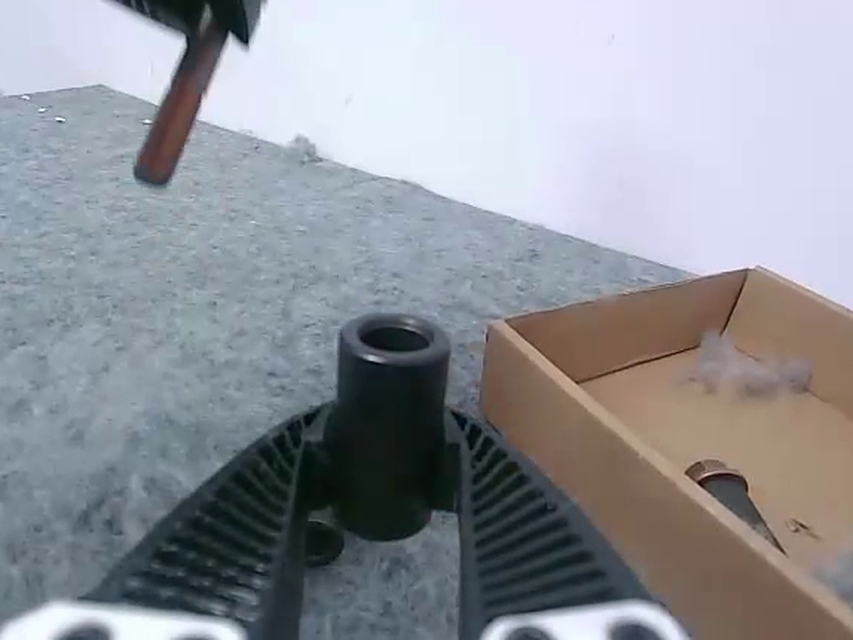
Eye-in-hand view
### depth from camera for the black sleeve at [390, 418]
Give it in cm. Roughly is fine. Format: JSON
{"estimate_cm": 11}

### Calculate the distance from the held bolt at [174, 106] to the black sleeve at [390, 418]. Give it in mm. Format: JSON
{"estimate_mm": 99}

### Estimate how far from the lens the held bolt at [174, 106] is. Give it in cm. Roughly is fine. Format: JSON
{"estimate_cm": 16}

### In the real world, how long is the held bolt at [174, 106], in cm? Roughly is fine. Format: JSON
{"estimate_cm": 4}

